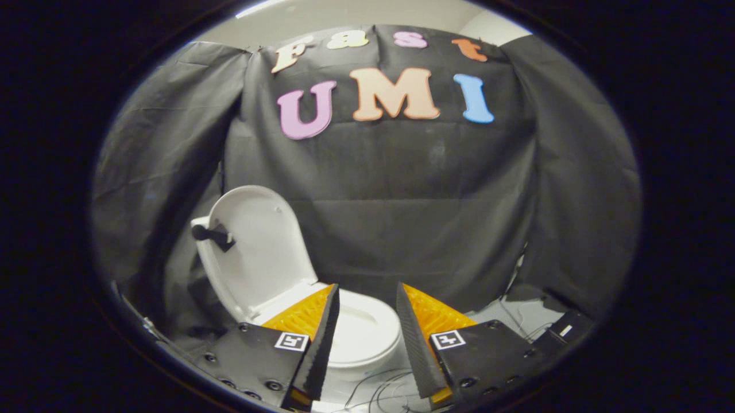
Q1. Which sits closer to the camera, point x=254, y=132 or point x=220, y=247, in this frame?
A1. Point x=220, y=247

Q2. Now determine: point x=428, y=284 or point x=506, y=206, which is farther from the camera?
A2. Point x=428, y=284

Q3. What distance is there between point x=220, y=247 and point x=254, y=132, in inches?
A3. 26.5 inches

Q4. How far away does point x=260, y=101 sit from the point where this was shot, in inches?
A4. 26.0 inches

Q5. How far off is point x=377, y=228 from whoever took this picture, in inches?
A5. 30.0 inches

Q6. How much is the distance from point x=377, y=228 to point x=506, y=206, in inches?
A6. 23.4 inches

